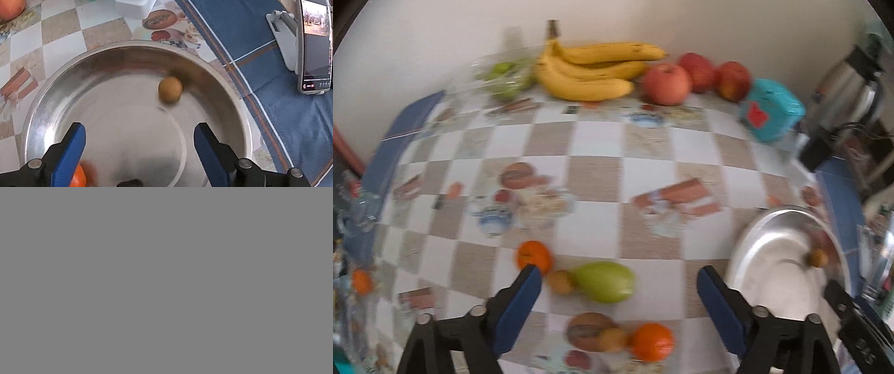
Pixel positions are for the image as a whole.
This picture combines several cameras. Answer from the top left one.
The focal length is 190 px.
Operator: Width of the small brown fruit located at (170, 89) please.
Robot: 1.1in.
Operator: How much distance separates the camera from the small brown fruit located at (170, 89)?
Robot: 7.9in.
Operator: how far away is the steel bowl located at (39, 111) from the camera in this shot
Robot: 7.6in.
